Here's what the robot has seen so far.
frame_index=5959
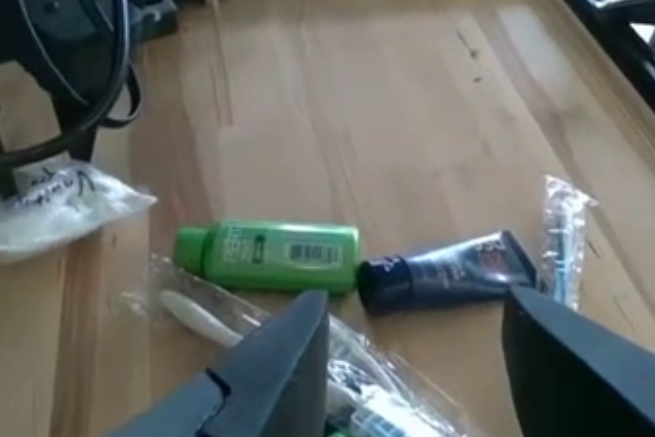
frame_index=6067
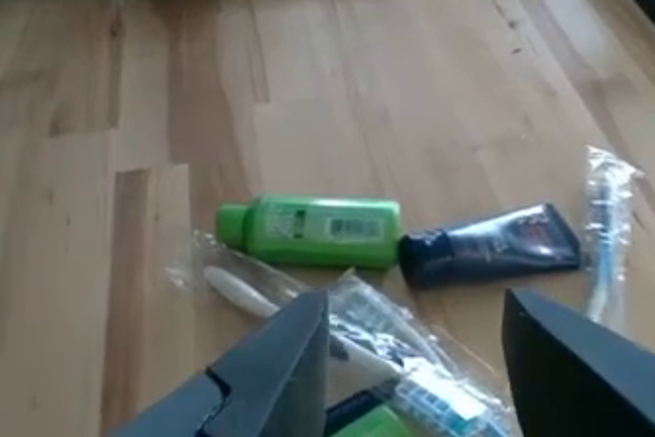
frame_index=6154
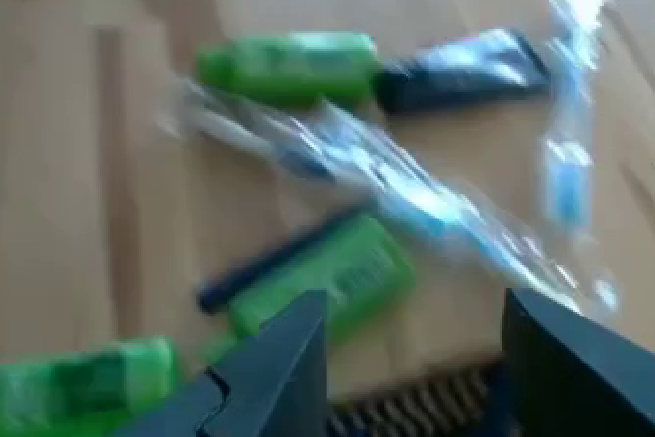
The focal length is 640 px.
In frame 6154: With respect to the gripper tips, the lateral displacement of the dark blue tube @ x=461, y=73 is 4.1 cm to the right.
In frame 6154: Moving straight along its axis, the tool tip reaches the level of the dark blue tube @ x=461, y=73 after 25.1 cm.
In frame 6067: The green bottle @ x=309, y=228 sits 22.3 cm from the gripper's fingertips.
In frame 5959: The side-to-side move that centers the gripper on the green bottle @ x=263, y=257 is 6.4 cm to the left.
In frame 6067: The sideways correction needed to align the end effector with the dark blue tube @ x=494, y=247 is 5.6 cm to the right.
